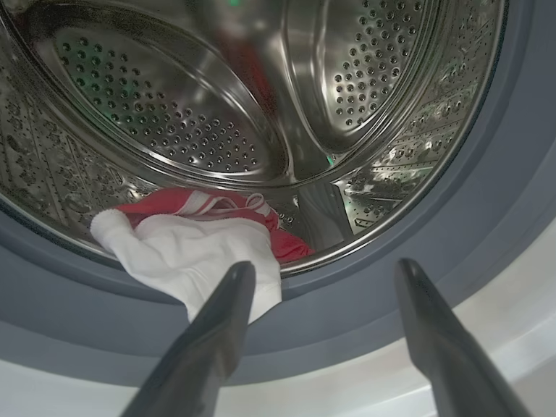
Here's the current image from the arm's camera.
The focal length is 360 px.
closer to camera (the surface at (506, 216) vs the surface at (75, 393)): the surface at (506, 216)
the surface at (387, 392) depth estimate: 21.6 cm
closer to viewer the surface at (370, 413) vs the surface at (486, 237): the surface at (486, 237)
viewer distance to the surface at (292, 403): 22.7 cm
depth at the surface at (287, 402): 22.7 cm
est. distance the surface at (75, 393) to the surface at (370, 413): 18.7 cm
